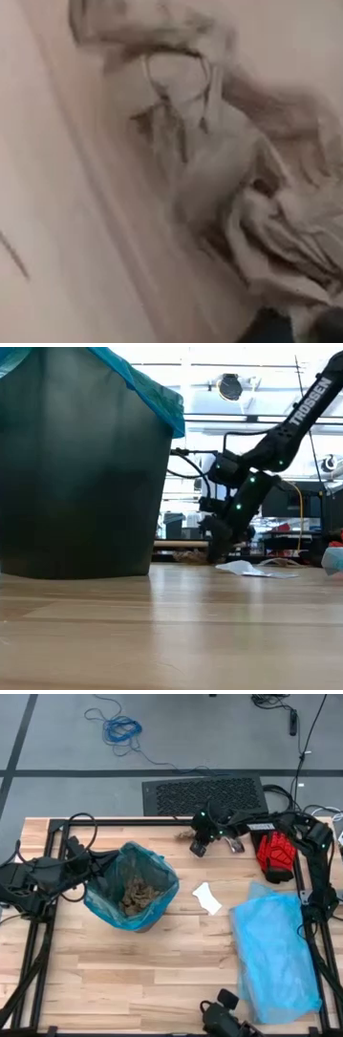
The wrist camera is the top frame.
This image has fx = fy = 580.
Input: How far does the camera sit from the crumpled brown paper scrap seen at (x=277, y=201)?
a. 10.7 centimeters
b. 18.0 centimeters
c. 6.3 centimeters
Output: a. 10.7 centimeters
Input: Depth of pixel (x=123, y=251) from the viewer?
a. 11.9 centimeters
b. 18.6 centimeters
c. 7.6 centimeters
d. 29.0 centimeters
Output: a. 11.9 centimeters
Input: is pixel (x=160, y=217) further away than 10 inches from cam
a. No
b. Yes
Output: a. No
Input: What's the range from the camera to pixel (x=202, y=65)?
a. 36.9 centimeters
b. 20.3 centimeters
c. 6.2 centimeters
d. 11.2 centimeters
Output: d. 11.2 centimeters
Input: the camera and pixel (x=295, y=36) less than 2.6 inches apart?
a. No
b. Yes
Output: a. No
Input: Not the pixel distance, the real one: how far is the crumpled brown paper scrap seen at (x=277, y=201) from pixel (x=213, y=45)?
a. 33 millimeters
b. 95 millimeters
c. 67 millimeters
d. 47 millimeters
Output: a. 33 millimeters
